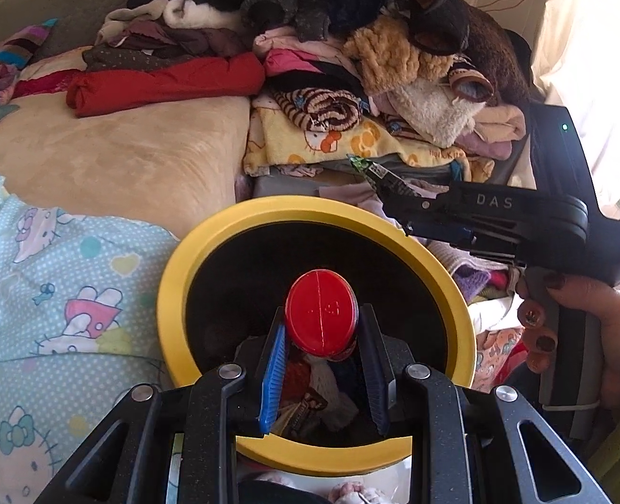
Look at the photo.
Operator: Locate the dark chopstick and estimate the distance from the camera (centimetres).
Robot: I don't see a dark chopstick.
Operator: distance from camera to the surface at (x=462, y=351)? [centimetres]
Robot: 21.8 centimetres
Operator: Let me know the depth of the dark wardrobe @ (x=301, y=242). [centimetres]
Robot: No dark wardrobe in view, so I can't say.
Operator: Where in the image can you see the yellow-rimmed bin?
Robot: (x=457, y=316)
